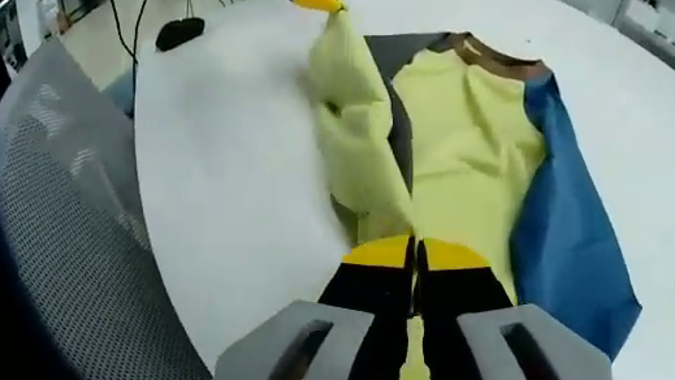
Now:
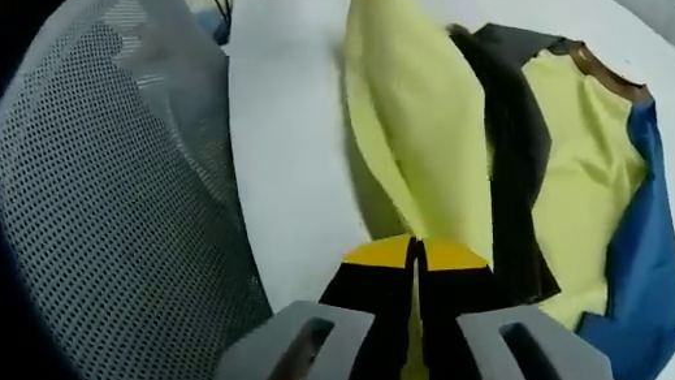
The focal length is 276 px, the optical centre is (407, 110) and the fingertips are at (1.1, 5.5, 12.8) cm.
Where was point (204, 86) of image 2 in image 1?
[119, 158]
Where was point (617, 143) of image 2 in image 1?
[505, 129]
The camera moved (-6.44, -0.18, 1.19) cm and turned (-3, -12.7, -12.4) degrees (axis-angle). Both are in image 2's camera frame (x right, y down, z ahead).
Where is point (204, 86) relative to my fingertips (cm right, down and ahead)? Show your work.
Same point in image 1: (119, 158)
Lens distortion: too large to triangulate
Estimated depth ≈ 19.8 cm
Right of the camera ≈ -18.3 cm
Down from the camera ≈ -2.2 cm
From the fingertips = (right, down, depth) - fingertips = (-18.3, -2.2, 19.8) - (1.1, 5.5, 12.8) = (-19.4, -7.7, 7.0) cm
Would closing now pinch that exact spot? no
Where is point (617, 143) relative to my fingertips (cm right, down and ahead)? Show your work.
Same point in image 1: (505, 129)
Lens distortion: too large to triangulate
Estimated depth ≈ 22.1 cm
Right of the camera ≈ 21.4 cm
Down from the camera ≈ 3.4 cm
From the fingertips = (right, down, depth) - fingertips = (21.4, 3.4, 22.1) - (1.1, 5.5, 12.8) = (20.3, -2.1, 9.3) cm
Would closing now pinch that exact spot? no
